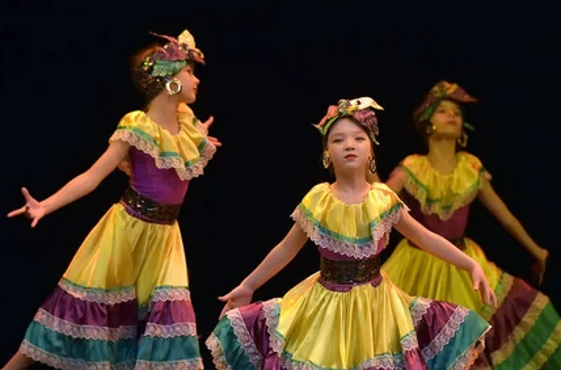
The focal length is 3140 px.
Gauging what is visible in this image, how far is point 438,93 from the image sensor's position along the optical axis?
43.9 feet

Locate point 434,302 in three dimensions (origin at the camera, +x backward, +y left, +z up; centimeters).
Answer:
(-1074, -53, -40)

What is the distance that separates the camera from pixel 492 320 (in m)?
13.1

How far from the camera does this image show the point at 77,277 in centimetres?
1093

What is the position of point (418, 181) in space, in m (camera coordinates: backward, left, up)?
(-13.22, -0.58, 0.01)

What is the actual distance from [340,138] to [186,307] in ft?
2.68

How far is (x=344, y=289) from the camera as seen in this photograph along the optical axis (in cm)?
1065

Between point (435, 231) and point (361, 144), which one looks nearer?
point (361, 144)

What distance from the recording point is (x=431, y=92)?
13.4m

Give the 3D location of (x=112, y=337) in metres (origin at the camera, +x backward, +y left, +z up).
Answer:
(-10.92, 0.59, -0.53)

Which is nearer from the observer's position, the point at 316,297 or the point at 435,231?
the point at 316,297

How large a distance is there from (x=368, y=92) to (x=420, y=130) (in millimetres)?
829

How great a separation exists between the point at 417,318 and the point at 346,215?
1.41 feet

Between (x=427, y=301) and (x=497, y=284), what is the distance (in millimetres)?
2501

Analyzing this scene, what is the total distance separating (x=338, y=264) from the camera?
10.7 m

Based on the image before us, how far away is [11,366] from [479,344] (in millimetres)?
1636

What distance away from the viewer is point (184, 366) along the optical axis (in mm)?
10763

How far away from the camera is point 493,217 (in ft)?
49.9

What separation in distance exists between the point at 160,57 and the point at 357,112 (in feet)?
3.12

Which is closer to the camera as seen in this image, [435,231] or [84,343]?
[84,343]

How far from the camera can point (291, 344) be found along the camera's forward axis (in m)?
10.6
